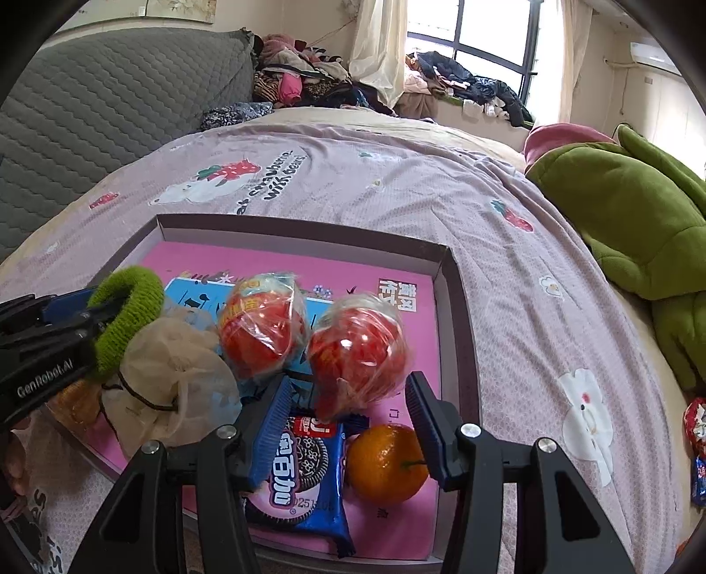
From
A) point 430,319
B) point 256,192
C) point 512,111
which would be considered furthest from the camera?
point 512,111

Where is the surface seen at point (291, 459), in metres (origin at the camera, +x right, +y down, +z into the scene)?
(-0.025, 0.064, 0.101)

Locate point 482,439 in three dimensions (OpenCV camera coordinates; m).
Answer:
(0.039, 0.038, 0.066)

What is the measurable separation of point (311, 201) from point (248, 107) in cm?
103.8

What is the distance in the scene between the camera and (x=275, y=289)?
0.449 ft

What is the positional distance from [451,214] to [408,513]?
0.32 m

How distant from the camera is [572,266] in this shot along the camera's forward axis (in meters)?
0.27

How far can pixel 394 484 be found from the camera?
0.308 ft

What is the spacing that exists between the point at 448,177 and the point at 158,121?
97.8cm

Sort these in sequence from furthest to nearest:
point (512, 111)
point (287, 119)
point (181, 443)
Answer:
point (512, 111) → point (287, 119) → point (181, 443)

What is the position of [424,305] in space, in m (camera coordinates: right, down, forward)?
(0.056, -0.002, 0.201)

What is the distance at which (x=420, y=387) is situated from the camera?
0.315 feet

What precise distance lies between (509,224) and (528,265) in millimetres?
88

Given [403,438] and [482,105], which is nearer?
[403,438]

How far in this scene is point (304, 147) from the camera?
1.533 ft

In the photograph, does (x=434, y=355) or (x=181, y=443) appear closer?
(x=181, y=443)

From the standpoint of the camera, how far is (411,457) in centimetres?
9.9

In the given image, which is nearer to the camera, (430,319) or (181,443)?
(181,443)

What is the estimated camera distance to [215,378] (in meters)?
0.10

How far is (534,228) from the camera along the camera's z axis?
32.3 cm

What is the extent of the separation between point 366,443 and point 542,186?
0.62 m

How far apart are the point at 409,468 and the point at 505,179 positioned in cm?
54.7

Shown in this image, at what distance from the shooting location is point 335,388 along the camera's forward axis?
106mm
